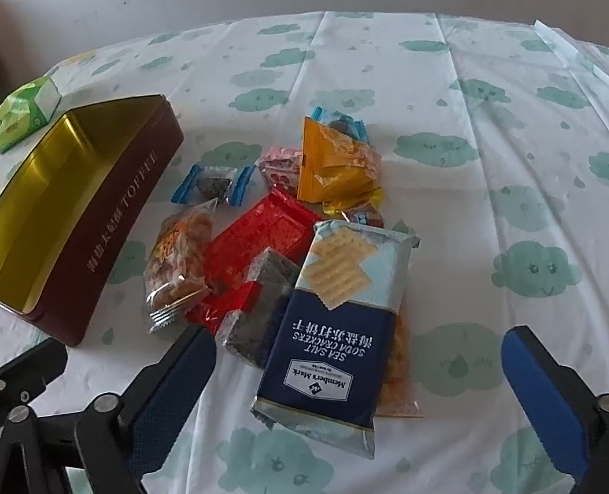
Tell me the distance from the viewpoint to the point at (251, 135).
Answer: The range from the camera to the point at (251, 135) is 0.320 m.
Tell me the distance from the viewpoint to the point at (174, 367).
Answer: The range from the camera to the point at (174, 367) is 0.089 m.
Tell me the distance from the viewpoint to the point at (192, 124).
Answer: The range from the camera to the point at (192, 124) is 0.350 m.
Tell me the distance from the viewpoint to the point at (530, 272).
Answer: The range from the camera to the point at (530, 272) is 0.200 m.
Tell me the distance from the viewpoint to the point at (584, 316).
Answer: The range from the camera to the point at (584, 316) is 0.173 m.
